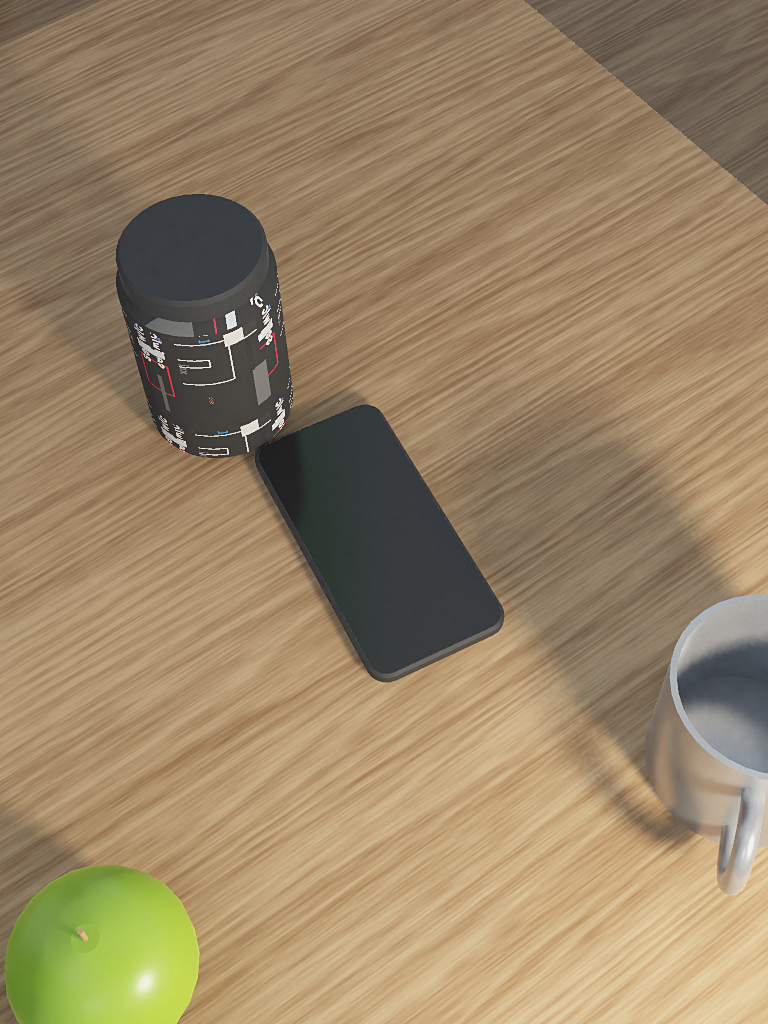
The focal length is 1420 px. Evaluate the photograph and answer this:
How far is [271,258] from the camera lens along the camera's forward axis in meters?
0.702

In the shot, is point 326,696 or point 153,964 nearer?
point 153,964

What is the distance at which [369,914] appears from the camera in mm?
639

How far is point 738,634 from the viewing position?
655mm

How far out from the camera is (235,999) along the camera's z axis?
621 millimetres

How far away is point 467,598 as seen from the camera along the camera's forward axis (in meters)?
0.715

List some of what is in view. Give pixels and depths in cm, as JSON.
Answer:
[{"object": "jar", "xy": [206, 324], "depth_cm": 67.9}, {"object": "mug", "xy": [728, 723], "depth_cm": 68.0}]

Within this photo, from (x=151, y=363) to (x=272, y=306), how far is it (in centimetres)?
6.8

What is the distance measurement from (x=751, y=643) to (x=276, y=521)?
0.827 feet

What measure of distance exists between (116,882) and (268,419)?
272 millimetres

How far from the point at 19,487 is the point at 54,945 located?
28.4cm

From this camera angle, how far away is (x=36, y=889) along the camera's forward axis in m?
0.649

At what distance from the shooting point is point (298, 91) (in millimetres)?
928

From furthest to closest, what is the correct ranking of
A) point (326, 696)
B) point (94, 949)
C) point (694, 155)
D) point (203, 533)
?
1. point (694, 155)
2. point (203, 533)
3. point (326, 696)
4. point (94, 949)

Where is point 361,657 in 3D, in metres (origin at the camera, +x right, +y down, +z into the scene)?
(-0.011, 0.072, 0.701)

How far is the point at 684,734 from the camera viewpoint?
601 millimetres

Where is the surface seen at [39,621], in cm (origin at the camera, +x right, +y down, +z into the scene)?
(-17.6, 5.6, 72.3)

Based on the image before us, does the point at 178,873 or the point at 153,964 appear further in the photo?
the point at 178,873
